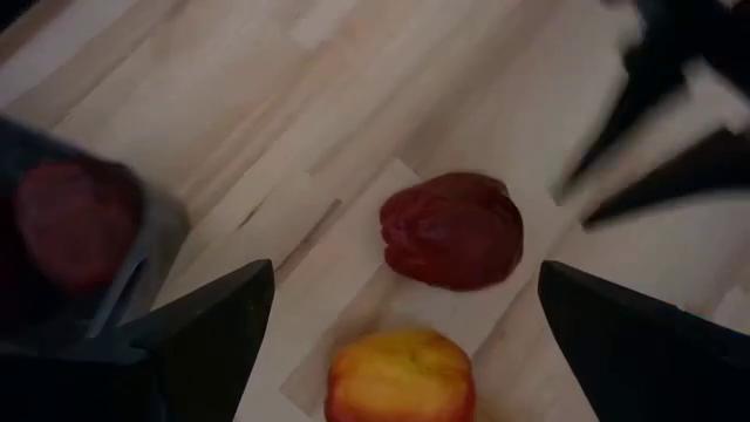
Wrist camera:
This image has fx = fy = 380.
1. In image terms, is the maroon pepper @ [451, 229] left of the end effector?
No.
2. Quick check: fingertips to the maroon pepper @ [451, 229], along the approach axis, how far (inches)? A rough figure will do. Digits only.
4
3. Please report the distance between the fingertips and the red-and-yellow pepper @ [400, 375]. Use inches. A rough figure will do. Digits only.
5
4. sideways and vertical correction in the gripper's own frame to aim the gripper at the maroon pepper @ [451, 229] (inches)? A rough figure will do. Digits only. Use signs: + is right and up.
[1, -1]
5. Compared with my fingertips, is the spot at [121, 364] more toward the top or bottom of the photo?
Bottom.
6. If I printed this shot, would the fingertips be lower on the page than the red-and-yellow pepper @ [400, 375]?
No.
